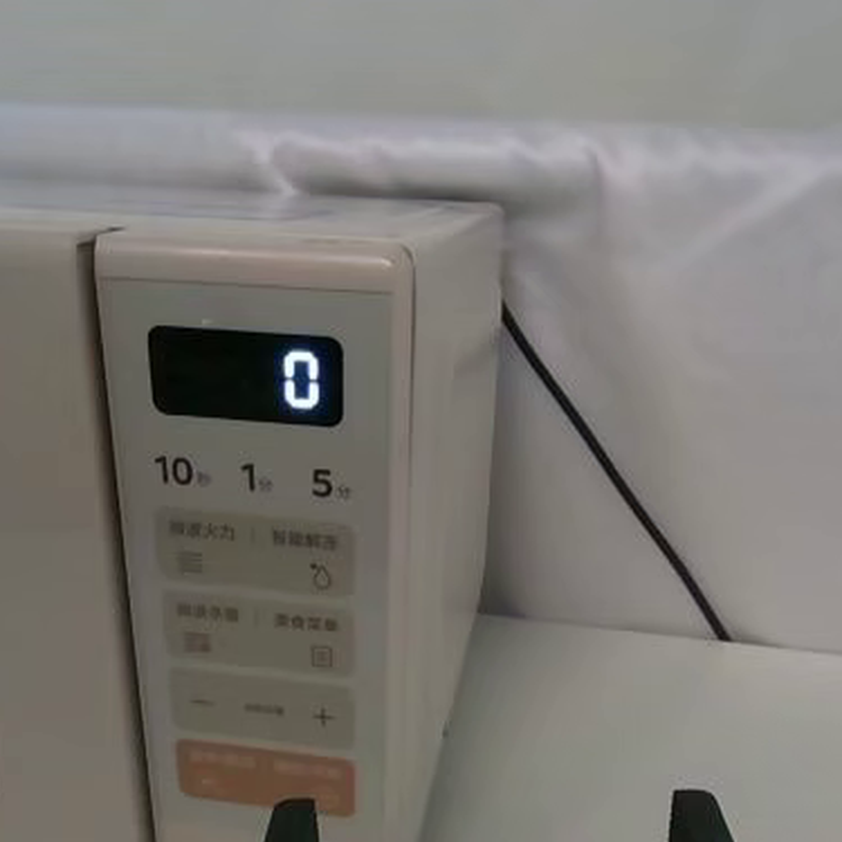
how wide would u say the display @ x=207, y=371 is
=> 2.3cm
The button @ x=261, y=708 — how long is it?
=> 5.7cm
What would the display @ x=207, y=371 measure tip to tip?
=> 5.1cm
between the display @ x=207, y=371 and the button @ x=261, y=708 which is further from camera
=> the button
